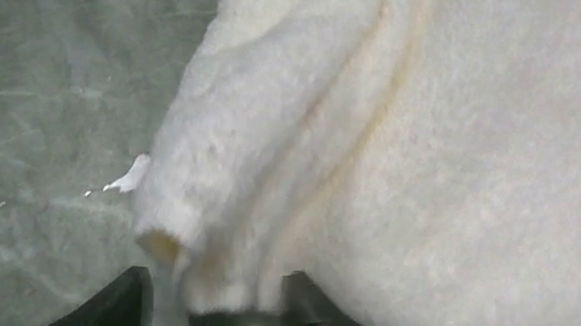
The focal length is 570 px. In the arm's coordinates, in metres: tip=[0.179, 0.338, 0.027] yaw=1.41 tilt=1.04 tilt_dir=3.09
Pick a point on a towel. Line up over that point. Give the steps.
Towel: at (473, 131)
Spot straight below the gripper: (215, 283)
Error right in the picture ≈ 0.066 m
Error up in the picture ≈ 0.037 m
Picture right, in the arm's axes = (cos(yaw), sin(yaw)) = (cos(1.41), sin(1.41)) = (0.160, 0.987)
Picture up, in the arm's axes = (-sin(yaw), cos(yaw)) = (-0.987, 0.160)
Move = error right × picture right + error up × picture up = 0.066 × (0.160, 0.987) + 0.037 × (-0.987, 0.160) = (-0.026, 0.071) m
Goal = tip + move = (0.179, 0.338) + (-0.026, 0.071) = (0.153, 0.409) m
Length of the move = √((-0.026)² + 0.071²) = 0.076 m
Already lined up (within 0.02 m)? 0.076 ≥ 0.02, so no
